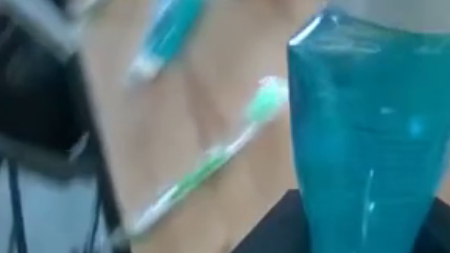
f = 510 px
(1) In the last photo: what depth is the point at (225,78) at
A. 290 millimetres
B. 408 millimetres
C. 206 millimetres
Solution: B
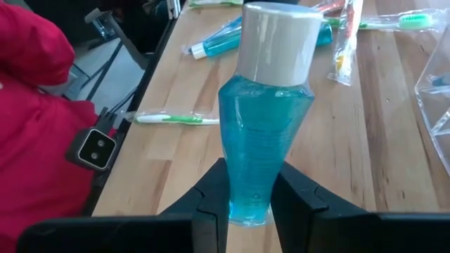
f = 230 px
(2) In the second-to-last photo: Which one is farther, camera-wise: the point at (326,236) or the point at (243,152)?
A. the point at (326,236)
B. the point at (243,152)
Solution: B
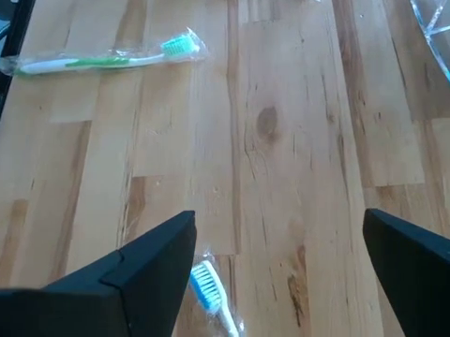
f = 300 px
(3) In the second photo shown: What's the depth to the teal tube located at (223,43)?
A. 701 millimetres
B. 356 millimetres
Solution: B
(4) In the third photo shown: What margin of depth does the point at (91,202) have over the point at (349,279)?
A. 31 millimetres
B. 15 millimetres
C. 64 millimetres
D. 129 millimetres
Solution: C
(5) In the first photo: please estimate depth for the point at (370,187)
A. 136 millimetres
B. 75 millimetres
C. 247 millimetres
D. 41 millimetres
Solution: B
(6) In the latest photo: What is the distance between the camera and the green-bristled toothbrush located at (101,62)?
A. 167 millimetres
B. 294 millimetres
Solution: B
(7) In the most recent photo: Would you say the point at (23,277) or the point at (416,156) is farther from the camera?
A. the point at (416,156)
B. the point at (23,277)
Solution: B
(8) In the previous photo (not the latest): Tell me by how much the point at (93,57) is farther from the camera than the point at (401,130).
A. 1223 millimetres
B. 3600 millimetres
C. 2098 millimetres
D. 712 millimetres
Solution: C
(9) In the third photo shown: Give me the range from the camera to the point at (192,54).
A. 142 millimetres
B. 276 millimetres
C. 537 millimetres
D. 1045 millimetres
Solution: B
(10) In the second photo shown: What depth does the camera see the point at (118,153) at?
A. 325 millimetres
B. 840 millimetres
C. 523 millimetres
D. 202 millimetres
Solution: A
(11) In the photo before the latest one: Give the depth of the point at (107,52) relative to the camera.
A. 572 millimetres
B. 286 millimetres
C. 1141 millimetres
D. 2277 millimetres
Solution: D
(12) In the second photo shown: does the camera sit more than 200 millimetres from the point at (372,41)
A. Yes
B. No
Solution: A
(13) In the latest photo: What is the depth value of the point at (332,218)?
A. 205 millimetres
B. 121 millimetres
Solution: A
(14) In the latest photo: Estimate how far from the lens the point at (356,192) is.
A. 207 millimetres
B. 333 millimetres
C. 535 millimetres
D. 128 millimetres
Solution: A
